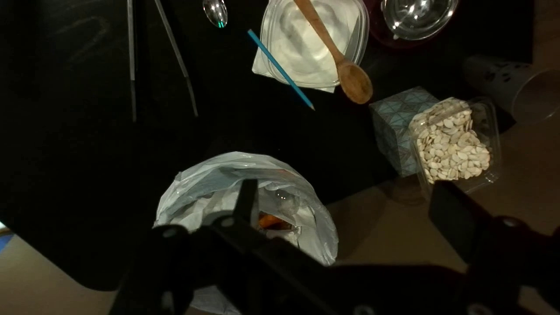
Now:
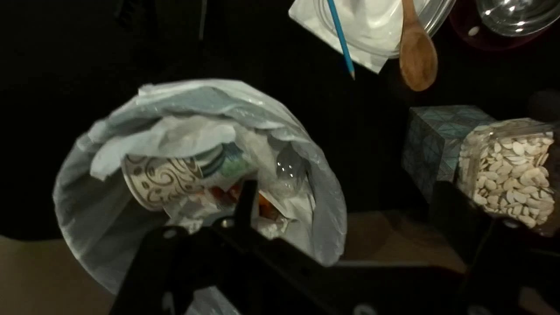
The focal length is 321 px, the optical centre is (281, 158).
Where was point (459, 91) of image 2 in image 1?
[402, 80]
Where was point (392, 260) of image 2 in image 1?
[392, 223]
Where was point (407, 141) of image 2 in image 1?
[375, 130]
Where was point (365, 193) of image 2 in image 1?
[358, 176]
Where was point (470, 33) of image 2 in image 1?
[394, 38]
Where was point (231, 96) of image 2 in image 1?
[233, 172]
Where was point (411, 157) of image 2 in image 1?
[381, 142]
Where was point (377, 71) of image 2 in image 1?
[332, 91]
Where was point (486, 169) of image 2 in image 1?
[432, 143]
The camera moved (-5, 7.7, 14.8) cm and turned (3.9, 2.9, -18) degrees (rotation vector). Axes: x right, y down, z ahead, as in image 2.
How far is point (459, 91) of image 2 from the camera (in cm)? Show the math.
Same point in image 1: (402, 80)
Lens distortion: small
Without the rotation = (402, 80) rotated by (-3.9, -2.9, 18) degrees = (397, 141)
Disparity in x = 397 - 459 = -62 px
Pixels from centre = 397 - 281 = 116 px
Depth = (focal length * move right - pixels from centre * move ahead) / disparity = (321 * (-5) - 116 * 14.8) / (-62) = (-1605 - 1716.8) / (-62) = -3321.8 / (-62) = 53.6 cm
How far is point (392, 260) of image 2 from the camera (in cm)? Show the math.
Same point in image 1: (392, 223)
Lens distortion: small
Without the rotation = (392, 223) rotated by (-3.9, -2.9, 18) degrees = (347, 274)
Disparity in x = 347 - 392 = -45 px
Pixels from centre = 347 - 281 = 66 px
Depth = (focal length * move right - pixels from centre * move ahead) / disparity = (321 * (-5) - 66 * 14.8) / (-45) = (-1605 - 976.8) / (-45) = -2581.8 / (-45) = 57.4 cm
